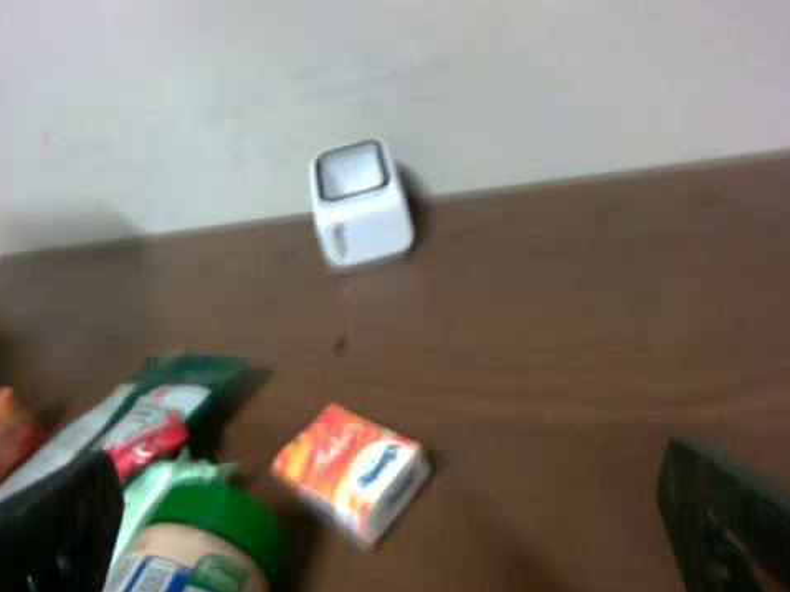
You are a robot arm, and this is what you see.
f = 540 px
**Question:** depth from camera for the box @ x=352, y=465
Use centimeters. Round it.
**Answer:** That's 28 cm.

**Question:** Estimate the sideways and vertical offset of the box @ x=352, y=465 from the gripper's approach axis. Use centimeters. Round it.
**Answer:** The gripper should go 1 cm left and 13 cm down.

